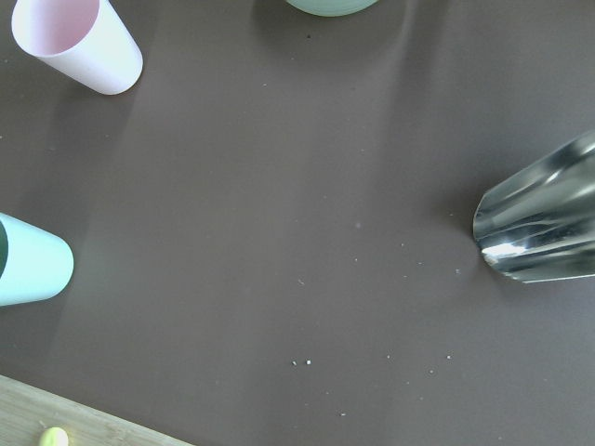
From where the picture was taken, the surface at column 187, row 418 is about 33.3 centimeters away.
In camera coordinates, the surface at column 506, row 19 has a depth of 35.3 centimeters.
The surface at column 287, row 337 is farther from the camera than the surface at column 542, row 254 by 4.5 centimeters.
